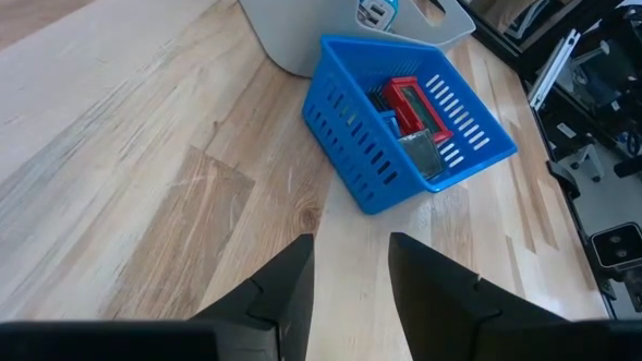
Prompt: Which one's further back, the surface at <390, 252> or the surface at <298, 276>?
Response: surface at <390, 252>

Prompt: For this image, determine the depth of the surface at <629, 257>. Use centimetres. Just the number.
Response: 34.7

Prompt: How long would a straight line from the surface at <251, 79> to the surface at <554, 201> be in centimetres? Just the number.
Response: 39.1

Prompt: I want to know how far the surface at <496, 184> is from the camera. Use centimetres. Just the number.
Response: 36.4

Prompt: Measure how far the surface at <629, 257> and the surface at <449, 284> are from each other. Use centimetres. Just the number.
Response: 40.1

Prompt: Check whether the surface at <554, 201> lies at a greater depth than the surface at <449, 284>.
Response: yes

